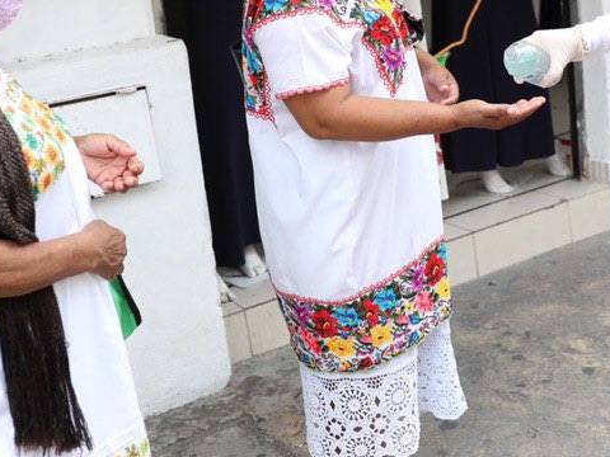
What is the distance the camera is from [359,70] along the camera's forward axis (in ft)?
6.91

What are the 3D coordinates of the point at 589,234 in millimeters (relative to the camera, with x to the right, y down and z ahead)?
(1091, 21, 4188)

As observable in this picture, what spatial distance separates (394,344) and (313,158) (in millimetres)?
438

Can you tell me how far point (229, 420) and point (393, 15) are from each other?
4.56 ft

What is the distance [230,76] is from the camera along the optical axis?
11.9 feet

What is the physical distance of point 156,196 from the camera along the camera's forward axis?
303cm

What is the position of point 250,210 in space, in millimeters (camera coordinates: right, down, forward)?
(-182, -66, 3780)

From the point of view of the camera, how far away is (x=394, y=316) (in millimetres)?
2283

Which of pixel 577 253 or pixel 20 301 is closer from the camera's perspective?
pixel 20 301

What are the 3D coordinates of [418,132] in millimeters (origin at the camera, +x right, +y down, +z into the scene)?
(213, -180, 2041)

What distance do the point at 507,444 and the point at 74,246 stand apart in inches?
62.1

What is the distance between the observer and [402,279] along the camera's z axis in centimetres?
227

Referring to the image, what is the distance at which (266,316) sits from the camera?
349 centimetres

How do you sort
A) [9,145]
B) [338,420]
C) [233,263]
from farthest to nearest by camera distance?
1. [233,263]
2. [338,420]
3. [9,145]

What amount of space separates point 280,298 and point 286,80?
1.86 feet

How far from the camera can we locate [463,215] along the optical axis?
4.12m

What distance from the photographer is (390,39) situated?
218 cm

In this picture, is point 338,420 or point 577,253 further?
point 577,253

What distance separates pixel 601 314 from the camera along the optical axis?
3.53 meters

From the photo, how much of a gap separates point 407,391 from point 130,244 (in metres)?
1.00

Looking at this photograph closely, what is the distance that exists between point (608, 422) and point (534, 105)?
1229 mm

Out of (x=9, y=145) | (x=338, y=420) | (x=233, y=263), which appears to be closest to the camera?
(x=9, y=145)

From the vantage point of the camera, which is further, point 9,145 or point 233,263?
point 233,263
